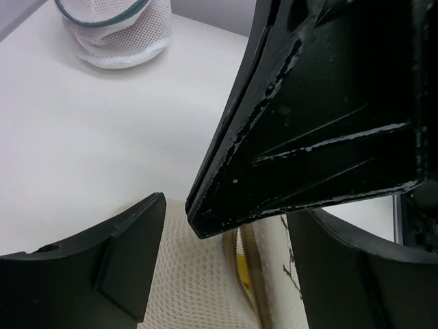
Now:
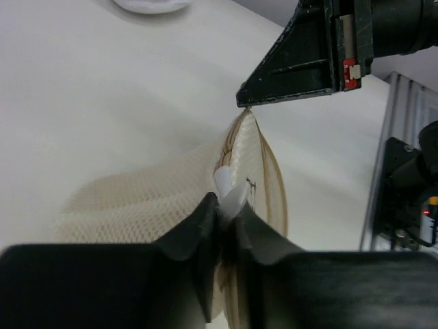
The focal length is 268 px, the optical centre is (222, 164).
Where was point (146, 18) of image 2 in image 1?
[124, 70]
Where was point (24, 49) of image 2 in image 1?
[3, 143]
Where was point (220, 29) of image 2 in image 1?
[203, 64]
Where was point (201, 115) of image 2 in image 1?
hidden
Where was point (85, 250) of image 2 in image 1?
on the gripper
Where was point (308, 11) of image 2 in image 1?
moved
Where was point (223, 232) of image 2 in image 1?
moved
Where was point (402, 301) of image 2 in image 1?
on the gripper
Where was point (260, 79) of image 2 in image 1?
moved
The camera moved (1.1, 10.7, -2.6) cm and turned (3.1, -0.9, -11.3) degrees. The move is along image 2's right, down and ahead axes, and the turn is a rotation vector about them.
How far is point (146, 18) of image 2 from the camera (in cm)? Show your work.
In image 1: (124, 70)
Lens distortion: small
With the camera's turn undone = (124, 70) rotated by (-3.1, 0.9, 11.3) degrees = (149, 70)
Parallax in y = 70 - 18 = 52 px
Pixels from centre = 70 - 164 = -94 px
Depth = (focal length × move down - pixels from centre × move ahead) / parallax = (268 × 10.7 - (-94) × (-2.6)) / 52 = (2867.6 - 244.4) / 52 = 2623.2 / 52 = 50.4 cm
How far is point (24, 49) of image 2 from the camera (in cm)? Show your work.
In image 1: (3, 143)
Lens distortion: small
With the camera's turn undone = (3, 143) rotated by (-3.1, 0.9, 11.3) degrees = (18, 116)
Parallax in y = 116 - 49 = 67 px
Pixels from centre = 116 - 164 = -48 px
Depth = (focal length × move down - pixels from centre × move ahead) / parallax = (268 × 10.7 - (-48) × (-2.6)) / 67 = (2867.6 - 124.8) / 67 = 2742.8 / 67 = 40.9 cm
